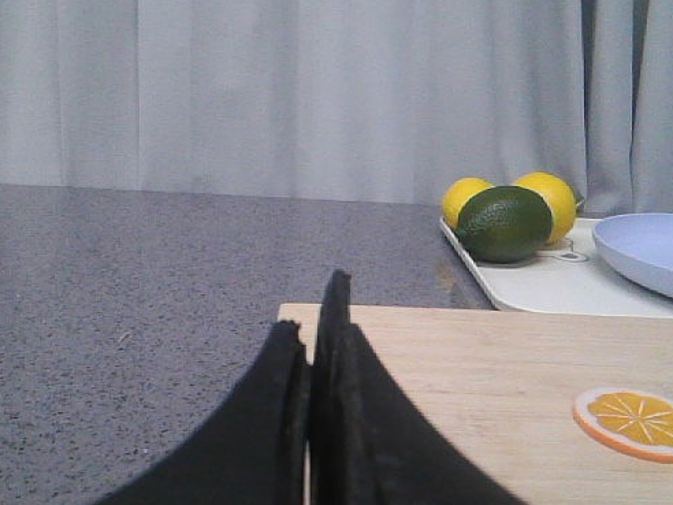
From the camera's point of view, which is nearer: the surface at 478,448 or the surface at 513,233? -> surface at 478,448
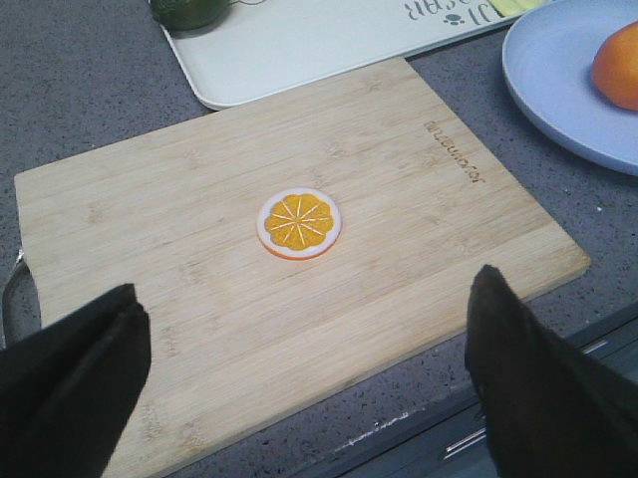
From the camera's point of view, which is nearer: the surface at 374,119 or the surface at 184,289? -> surface at 184,289
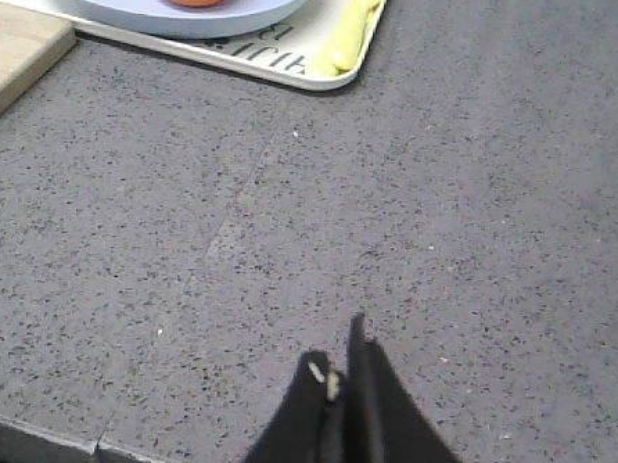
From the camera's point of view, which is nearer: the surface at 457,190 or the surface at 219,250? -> surface at 219,250
